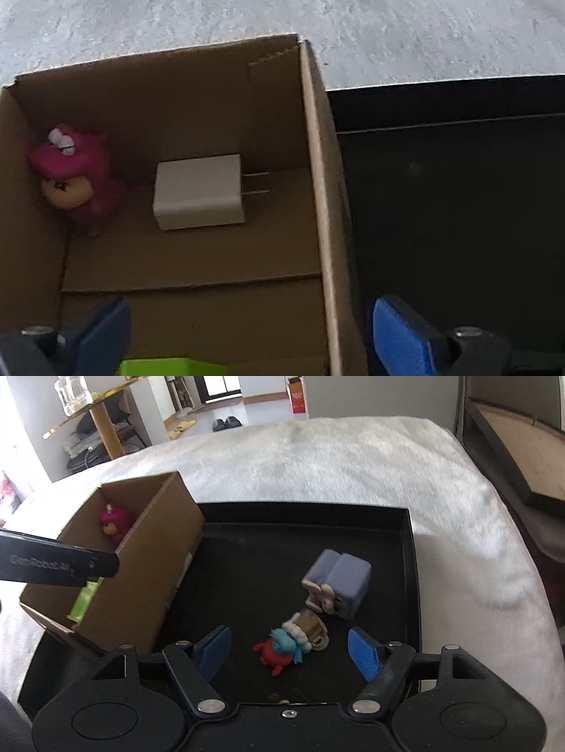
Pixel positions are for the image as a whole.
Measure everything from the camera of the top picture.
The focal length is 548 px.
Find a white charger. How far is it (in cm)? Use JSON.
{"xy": [199, 192], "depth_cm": 28.3}
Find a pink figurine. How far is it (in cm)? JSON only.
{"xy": [78, 184], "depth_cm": 26.4}
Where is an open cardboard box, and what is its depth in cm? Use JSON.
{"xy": [327, 199], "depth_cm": 19.2}
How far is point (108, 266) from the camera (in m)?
0.29
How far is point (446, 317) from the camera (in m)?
0.25
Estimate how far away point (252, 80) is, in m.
0.25
